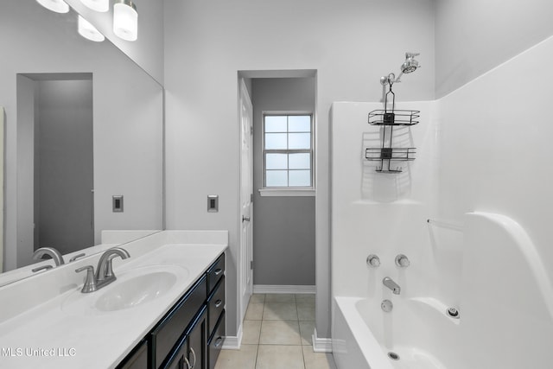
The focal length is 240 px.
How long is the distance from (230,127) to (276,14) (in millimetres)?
971

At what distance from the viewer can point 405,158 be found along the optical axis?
1.72 metres

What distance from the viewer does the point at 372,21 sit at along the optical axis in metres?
1.86

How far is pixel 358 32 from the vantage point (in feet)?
6.09

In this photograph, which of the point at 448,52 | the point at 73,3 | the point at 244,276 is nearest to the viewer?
the point at 73,3

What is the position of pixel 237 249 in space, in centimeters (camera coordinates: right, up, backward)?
(-32, -52, -191)

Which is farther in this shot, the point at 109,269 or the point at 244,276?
the point at 244,276

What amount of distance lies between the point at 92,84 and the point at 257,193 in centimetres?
192

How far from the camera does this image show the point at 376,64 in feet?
6.08

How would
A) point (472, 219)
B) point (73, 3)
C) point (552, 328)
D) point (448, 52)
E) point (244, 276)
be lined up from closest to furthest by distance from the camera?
point (552, 328)
point (73, 3)
point (472, 219)
point (448, 52)
point (244, 276)

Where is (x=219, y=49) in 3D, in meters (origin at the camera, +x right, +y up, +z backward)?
(-0.45, 1.08, -1.89)

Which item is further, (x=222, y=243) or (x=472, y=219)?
(x=222, y=243)

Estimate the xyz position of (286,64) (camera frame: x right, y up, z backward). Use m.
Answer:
(0.08, 0.96, -1.88)

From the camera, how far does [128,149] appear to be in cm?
150

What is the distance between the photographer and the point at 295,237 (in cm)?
287

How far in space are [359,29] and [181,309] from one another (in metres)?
2.23

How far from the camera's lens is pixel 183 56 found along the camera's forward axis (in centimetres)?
190

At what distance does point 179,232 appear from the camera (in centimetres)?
188

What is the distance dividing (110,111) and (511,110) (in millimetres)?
2087

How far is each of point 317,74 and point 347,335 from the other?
1835 mm

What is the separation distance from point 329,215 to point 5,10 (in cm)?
195

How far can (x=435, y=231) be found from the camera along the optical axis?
1.71 metres

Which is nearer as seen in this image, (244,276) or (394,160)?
(394,160)
